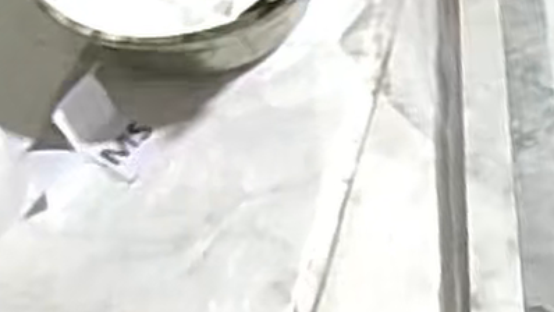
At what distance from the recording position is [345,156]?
0.463m

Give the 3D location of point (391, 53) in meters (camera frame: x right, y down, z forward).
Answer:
(0.053, -0.047, 0.495)

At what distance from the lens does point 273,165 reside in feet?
1.524

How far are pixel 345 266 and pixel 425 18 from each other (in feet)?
0.453

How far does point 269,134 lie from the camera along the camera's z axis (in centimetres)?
47.5

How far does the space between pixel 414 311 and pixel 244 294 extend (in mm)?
67

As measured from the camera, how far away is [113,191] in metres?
0.467

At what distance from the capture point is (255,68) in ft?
1.652

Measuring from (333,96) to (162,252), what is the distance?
104mm

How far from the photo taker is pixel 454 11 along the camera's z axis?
49.7cm

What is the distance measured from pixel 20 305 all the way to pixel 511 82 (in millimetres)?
221

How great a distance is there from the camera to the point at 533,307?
392 mm

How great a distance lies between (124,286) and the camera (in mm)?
439

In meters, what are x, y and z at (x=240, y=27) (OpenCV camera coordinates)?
(-0.016, -0.055, 0.458)

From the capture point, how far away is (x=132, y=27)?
483 mm

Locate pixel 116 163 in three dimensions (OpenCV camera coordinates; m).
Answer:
(-0.069, 0.003, 0.478)

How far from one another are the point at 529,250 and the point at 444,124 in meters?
0.076

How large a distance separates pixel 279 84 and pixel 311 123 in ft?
0.099
